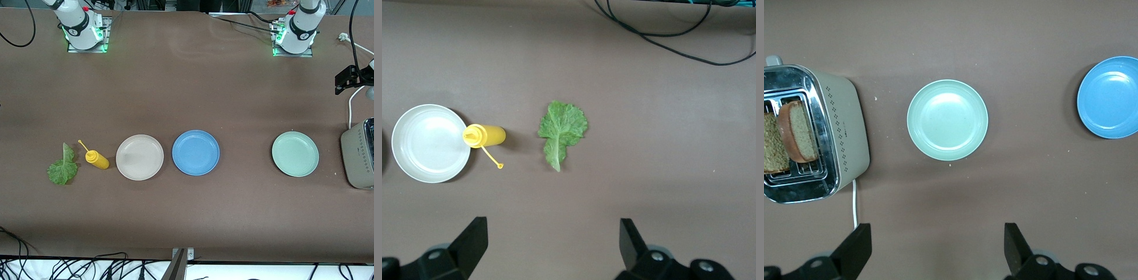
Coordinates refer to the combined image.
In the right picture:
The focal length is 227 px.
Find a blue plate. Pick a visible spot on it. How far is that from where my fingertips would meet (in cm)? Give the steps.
Where the fingertips would meet: pixel (939, 227), depth ≈ 16.4 cm
Blue plate: pixel (1109, 98), depth ≈ 56.3 cm
Forward = object depth - fingertip depth = 56.3 - 16.4 = 39.9 cm
Right of the fingertips ≈ 40.2 cm
Down from the fingertips ≈ -17.3 cm
Straight-line distance = √(forward² + right² + down²) = √(39.9² + 40.2² + (-17.3)²) = 59.2 cm
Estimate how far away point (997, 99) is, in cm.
57.1
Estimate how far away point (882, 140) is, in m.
0.585
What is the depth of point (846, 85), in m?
0.508
